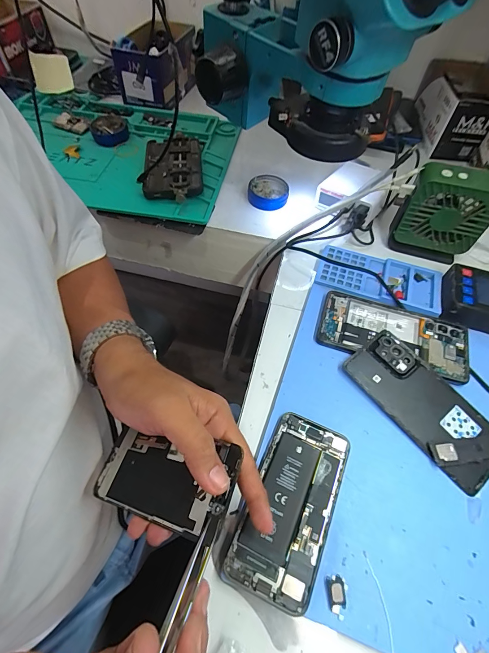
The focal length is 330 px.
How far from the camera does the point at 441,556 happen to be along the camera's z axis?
25.9cm

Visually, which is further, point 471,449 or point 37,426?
point 471,449

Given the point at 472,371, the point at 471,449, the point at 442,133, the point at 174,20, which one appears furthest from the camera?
the point at 174,20

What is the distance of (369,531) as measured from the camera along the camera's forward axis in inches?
10.43

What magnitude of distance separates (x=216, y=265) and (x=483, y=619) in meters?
0.48

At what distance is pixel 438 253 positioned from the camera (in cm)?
44.0

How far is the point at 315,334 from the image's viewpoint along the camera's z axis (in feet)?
1.18

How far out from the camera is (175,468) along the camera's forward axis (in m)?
0.25

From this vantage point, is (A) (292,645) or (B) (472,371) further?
(B) (472,371)

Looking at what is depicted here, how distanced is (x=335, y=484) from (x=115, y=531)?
0.820ft

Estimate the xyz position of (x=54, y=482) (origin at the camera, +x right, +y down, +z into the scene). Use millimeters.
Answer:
(-161, 132, 276)

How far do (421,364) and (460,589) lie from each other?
18.4 cm

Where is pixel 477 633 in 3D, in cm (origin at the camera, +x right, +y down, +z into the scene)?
(16.7, 22.0, 23.4)

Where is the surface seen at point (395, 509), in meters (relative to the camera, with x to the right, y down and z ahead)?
(0.127, 0.154, 0.275)

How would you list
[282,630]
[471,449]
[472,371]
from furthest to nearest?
[472,371]
[471,449]
[282,630]

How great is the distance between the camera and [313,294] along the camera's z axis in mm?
391

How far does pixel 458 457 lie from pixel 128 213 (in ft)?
1.61

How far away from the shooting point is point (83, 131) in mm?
587

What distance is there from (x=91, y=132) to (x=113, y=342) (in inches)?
18.96

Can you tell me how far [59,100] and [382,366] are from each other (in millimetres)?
759

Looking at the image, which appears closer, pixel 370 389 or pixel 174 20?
pixel 370 389

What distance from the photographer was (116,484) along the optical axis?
265mm

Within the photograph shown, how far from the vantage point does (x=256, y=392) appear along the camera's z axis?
333 mm
